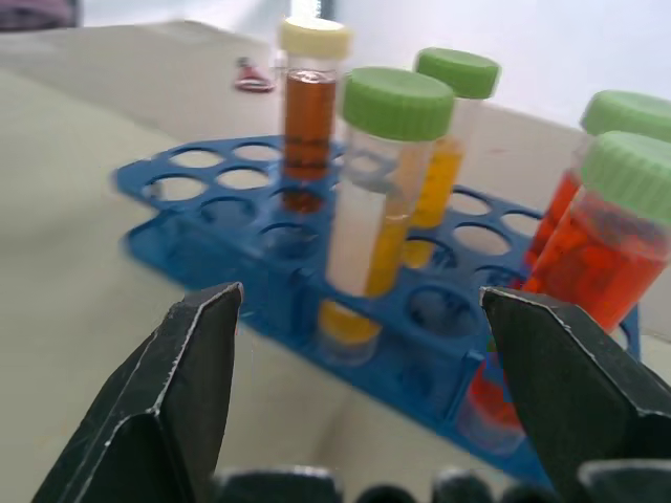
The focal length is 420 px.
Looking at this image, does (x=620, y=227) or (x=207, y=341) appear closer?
(x=207, y=341)

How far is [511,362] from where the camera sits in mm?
89

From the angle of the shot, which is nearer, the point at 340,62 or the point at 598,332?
the point at 598,332

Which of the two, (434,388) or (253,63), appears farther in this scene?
(253,63)

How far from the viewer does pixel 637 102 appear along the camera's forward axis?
0.150 meters

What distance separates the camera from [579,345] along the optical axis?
6.7 centimetres

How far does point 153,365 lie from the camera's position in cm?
6.3

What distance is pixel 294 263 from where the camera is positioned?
0.576ft

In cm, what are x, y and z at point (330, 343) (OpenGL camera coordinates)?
(0.0, -4.1, -18.6)

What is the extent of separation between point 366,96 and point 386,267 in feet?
0.215

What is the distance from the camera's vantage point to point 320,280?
169 millimetres

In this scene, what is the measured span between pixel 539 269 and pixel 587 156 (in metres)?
0.038

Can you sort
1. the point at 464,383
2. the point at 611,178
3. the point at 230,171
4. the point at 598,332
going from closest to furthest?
the point at 598,332
the point at 611,178
the point at 464,383
the point at 230,171

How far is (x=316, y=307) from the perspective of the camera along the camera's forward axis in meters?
0.178

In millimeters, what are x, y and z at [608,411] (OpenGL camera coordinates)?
(41, -24, -61)

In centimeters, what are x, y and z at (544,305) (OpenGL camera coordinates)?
(4.1, -1.0, -7.8)

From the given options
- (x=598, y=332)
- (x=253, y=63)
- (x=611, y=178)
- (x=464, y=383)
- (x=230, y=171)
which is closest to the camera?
(x=598, y=332)

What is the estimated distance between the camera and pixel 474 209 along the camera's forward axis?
0.813 feet

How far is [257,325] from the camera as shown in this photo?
20.1cm

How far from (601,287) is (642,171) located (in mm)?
34

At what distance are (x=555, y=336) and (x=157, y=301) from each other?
18.8 cm

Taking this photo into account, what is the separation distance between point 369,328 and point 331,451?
0.166 ft

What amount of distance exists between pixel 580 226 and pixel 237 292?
3.69 inches
